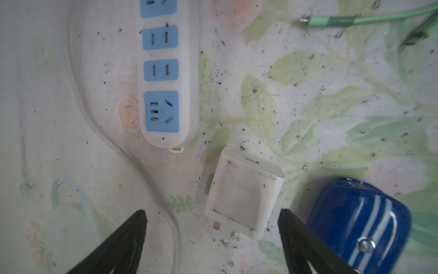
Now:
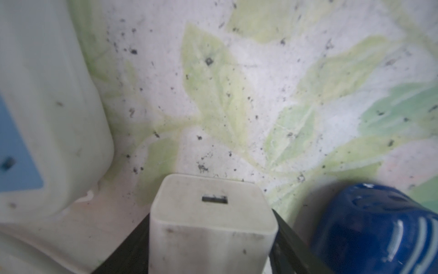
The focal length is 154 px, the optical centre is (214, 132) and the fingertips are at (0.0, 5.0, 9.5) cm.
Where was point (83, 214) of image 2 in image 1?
[172, 163]
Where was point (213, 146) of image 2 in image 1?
[250, 135]
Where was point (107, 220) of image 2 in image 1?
[183, 169]
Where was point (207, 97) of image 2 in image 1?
[251, 108]
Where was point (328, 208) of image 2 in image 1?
[322, 190]
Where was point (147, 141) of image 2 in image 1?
[215, 127]
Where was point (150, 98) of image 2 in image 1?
[222, 105]
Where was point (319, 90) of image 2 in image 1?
[317, 112]
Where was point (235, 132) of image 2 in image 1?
[264, 129]
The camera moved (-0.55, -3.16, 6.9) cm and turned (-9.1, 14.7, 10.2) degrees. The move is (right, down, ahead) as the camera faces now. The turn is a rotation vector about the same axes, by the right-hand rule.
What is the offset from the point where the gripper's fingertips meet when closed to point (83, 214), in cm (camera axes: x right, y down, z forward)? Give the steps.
Match in image 1: (172, 163)
Lens distortion: small
With the camera's turn undone = (172, 163) rotated by (9.1, -14.7, -10.2) degrees = (132, 151)
Disparity in y = 151 - 214 = -63 px
Pixels from centre = 151 - 132 = 19 px
Depth = (focal length * move down - pixels from centre * move ahead) / disparity = (154 * (-3.16) - 19 * 6.9) / (-63) = (-486.64 - 131.1) / (-63) = -617.74 / (-63) = 9.8 cm
Right of the camera ≈ -8.4 cm
Down from the camera ≈ 4.9 cm
Offset = (right, down, depth) - fingertips = (-8.4, 4.9, 9.8) - (0.0, 5.0, 9.5) = (-8.4, -0.1, 0.3) cm
Would closing now pinch that exact spot? no
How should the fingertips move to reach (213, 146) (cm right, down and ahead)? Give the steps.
Match in image 1: (250, 135)
Lens distortion: small
With the camera's turn undone = (250, 135) rotated by (9.1, -14.7, -10.2) degrees = (208, 108)
Disparity in y = 108 - 146 = -38 px
Pixels from centre = 108 - 132 = -24 px
Depth = (focal length * move down - pixels from centre * move ahead) / disparity = (154 * (-3.16) - (-24) * 6.9) / (-38) = (-486.64 - (-165.6)) / (-38) = -321.04 / (-38) = 8.4 cm
Right of the camera = (x - centre x) * depth / focal length = (213 - 214) * 8.4 / 154 = -0.1 cm
Down from the camera = (y - centre y) * depth / focal length = (146 - 132) * 8.4 / 154 = 0.8 cm
Offset = (right, down, depth) - fingertips = (-0.1, 0.8, 8.4) - (0.0, 5.0, 9.5) = (-0.1, -4.2, -1.1) cm
Would closing now pinch that exact spot? no
